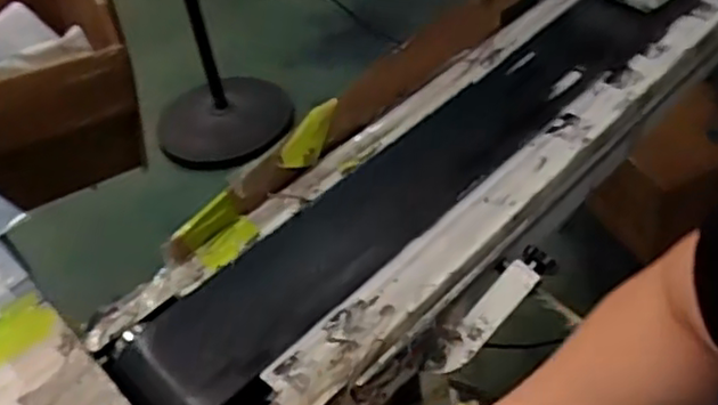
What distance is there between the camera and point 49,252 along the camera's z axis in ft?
5.867

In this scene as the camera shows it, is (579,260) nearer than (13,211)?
No

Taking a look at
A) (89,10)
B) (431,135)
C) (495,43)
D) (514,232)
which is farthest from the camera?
(89,10)

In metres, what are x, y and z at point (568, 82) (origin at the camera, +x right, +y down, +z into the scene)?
(0.273, -0.156, 0.969)

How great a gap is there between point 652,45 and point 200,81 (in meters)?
1.506

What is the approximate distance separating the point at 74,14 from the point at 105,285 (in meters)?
0.728

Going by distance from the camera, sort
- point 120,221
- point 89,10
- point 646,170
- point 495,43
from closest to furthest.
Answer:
point 495,43
point 89,10
point 646,170
point 120,221

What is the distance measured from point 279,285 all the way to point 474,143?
0.304m

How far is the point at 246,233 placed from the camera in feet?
2.715

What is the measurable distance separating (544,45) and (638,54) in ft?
0.419

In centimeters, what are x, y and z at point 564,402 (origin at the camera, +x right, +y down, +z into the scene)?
(13.3, 12.8, 49.9)

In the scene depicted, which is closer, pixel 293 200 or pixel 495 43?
pixel 293 200

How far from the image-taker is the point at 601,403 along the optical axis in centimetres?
48.9

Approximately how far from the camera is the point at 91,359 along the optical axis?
75.2cm

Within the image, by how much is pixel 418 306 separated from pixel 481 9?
19.27 inches

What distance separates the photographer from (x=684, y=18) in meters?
1.065

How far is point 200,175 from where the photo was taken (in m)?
2.121

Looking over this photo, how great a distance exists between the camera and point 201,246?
83.8 centimetres

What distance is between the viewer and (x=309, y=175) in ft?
2.917

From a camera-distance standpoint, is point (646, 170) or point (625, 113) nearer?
point (625, 113)

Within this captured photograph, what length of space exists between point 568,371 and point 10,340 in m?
0.555

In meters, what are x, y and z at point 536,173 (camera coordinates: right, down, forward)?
(0.204, -0.033, 0.863)

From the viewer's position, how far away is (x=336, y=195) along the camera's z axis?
857mm
